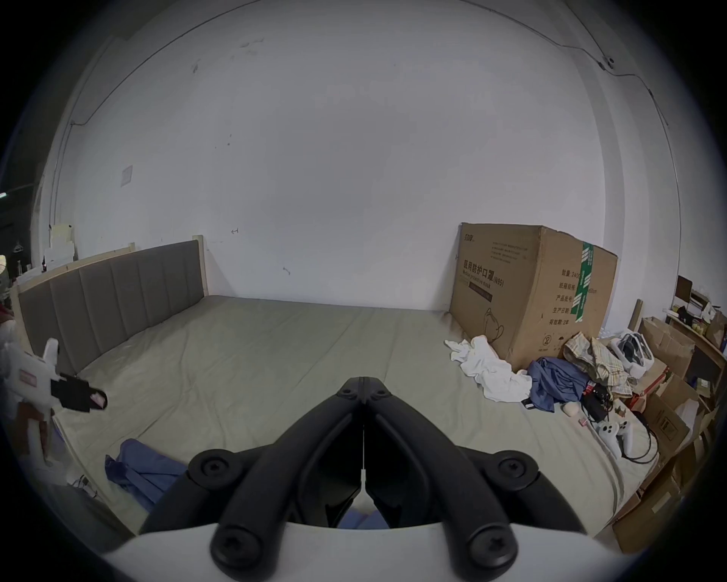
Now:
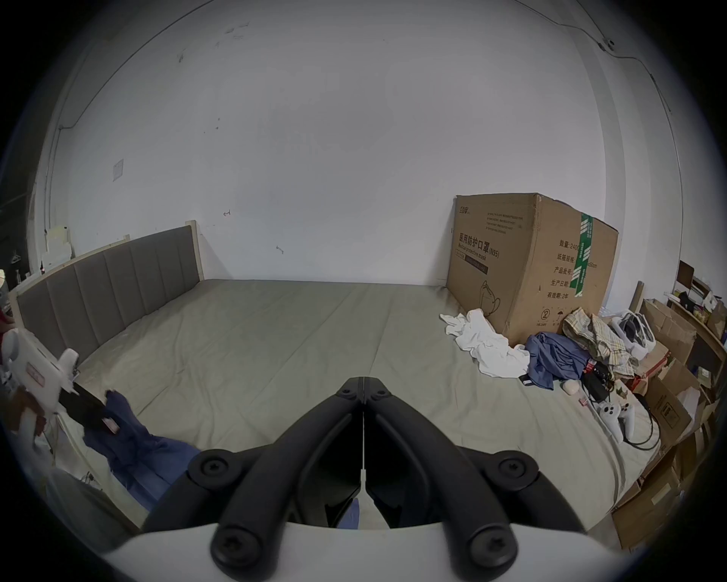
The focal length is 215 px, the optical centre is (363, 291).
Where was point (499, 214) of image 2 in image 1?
[504, 244]
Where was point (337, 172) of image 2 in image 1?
[346, 197]
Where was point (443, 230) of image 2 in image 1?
[448, 256]
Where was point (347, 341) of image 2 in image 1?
[355, 366]
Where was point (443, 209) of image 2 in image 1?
[448, 236]
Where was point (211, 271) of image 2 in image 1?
[216, 287]
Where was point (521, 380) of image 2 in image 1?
[524, 404]
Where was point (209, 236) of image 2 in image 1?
[216, 252]
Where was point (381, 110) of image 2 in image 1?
[391, 137]
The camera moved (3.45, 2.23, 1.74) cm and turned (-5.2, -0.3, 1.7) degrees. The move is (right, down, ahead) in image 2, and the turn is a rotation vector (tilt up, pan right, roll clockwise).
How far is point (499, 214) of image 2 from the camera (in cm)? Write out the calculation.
Match in image 1: (504, 244)
Lens distortion: too large to triangulate
Depth ≈ 61.4 cm
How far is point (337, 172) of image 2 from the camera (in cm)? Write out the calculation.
Match in image 1: (346, 197)
Lens distortion: too large to triangulate
Depth ≈ 95.9 cm
